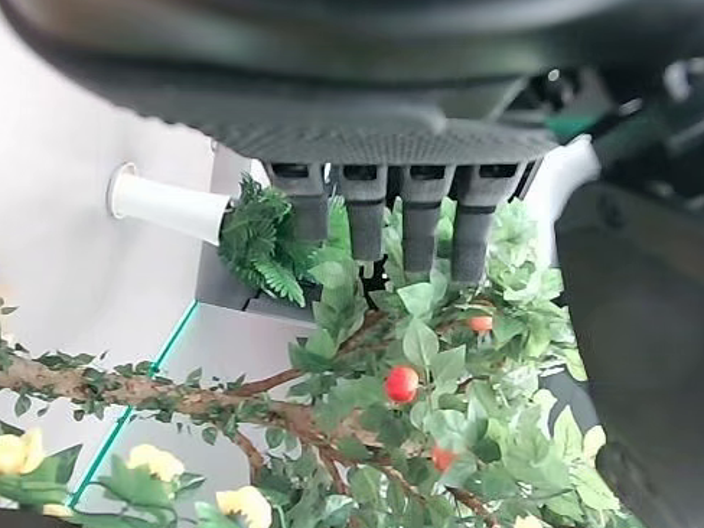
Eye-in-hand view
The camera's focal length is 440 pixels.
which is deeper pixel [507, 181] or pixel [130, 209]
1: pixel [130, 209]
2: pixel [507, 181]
1
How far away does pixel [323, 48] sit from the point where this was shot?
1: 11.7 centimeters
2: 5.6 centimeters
2
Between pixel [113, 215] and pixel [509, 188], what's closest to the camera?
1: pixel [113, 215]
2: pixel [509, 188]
2
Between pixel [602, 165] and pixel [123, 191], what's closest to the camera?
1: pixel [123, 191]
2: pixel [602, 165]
2
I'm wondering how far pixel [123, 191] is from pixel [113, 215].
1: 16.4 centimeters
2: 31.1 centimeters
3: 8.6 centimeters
1
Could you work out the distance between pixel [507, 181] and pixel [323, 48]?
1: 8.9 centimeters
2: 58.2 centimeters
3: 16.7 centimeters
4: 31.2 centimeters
1
